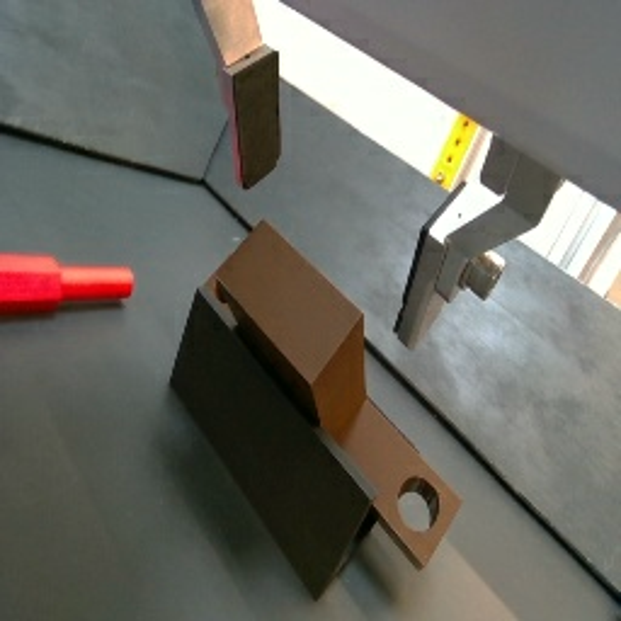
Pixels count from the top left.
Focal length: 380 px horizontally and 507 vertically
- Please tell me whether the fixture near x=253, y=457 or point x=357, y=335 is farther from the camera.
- The fixture near x=253, y=457
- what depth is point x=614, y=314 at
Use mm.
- Around 383 mm
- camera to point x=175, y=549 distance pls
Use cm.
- Around 15.2 cm
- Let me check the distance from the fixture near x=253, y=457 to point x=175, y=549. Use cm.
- Around 4.6 cm
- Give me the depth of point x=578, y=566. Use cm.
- Around 30.2 cm
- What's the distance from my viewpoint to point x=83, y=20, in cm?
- Around 40.1 cm
